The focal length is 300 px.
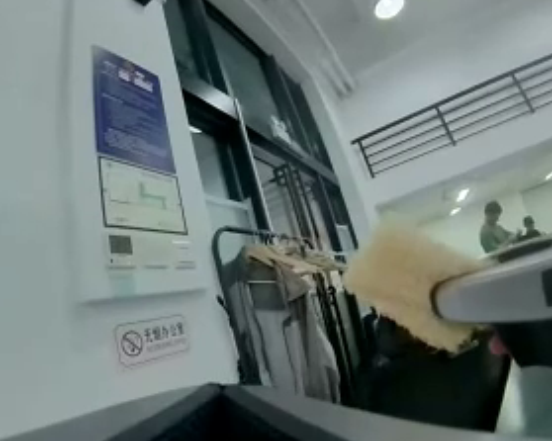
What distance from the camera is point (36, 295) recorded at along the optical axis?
472mm

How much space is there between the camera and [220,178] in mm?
1958

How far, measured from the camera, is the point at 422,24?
176.63 inches

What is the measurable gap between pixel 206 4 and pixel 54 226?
3.05m

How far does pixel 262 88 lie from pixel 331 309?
2455mm

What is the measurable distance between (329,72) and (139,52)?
419.0 centimetres

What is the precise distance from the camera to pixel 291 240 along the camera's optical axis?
1.56 meters

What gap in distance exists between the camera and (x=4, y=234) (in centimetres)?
44.6

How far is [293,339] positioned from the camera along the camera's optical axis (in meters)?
1.13

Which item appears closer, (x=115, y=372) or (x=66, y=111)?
(x=115, y=372)

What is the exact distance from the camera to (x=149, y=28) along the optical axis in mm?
1089

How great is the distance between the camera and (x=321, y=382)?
1062mm

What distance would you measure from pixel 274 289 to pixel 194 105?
124.1 cm

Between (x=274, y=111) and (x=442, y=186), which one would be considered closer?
(x=274, y=111)

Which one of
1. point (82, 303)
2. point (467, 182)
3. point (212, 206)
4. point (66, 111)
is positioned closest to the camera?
point (82, 303)

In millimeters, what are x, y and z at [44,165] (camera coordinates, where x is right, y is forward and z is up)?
(-539, 570, 144)

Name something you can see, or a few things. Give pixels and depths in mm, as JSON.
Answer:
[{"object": "sponge", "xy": [410, 287], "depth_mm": 175}]

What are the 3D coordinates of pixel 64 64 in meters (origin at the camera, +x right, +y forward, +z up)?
(-0.600, 0.694, 0.487)
